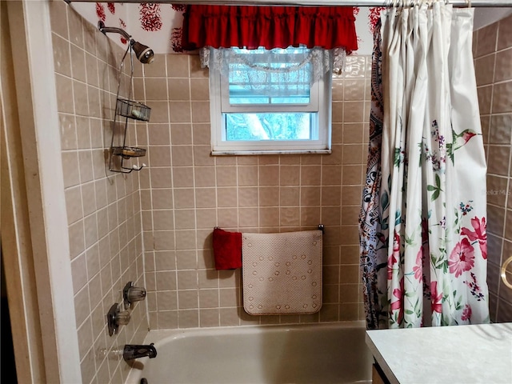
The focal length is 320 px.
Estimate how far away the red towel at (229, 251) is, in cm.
176.0
